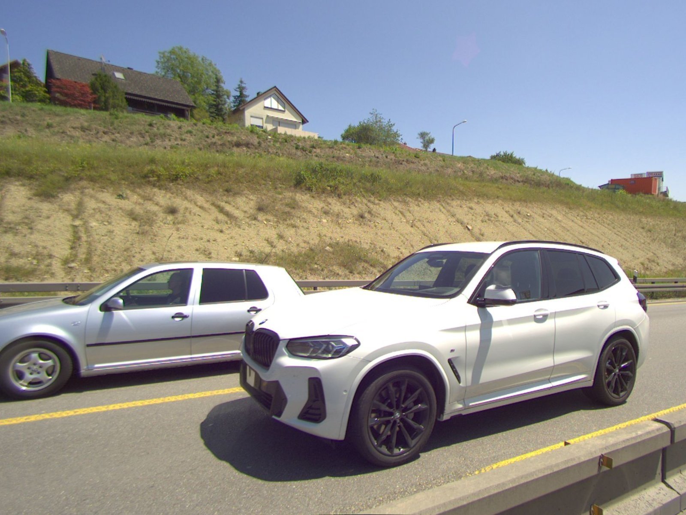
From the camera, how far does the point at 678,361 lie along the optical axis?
6020mm

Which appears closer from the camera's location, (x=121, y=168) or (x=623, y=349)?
(x=623, y=349)

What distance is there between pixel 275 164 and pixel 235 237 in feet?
22.3

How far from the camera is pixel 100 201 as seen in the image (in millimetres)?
14718

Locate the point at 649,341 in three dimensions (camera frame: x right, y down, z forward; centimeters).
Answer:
(358, 94, 473)

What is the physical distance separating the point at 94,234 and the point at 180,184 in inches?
178

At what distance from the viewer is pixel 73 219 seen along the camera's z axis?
44.3 ft

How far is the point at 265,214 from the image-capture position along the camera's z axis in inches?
670

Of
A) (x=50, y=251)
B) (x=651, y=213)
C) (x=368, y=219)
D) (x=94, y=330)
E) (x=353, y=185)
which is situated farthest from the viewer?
(x=651, y=213)

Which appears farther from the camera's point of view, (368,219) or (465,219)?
(465,219)

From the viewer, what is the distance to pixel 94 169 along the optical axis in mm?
16003

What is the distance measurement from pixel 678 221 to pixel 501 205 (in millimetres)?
25035

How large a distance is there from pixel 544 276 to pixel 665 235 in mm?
37920

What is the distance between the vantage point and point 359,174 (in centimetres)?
2341

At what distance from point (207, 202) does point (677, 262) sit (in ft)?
102

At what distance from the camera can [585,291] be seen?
13.6ft

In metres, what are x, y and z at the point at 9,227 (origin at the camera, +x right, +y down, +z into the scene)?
(-9.37, -0.80, 12.45)

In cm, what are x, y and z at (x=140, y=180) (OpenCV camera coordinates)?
(-759, -278, 1641)

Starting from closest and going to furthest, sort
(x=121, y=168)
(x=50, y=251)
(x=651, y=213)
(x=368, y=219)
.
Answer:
(x=50, y=251) → (x=121, y=168) → (x=368, y=219) → (x=651, y=213)

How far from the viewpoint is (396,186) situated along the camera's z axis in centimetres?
2386

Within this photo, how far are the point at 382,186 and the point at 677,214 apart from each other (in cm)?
3727

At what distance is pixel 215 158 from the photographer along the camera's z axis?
19509 mm

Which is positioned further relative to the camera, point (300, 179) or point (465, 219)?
point (465, 219)
